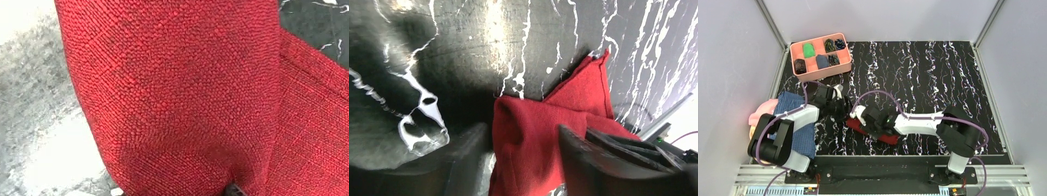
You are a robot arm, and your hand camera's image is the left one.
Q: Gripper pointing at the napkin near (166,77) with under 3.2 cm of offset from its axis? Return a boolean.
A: false
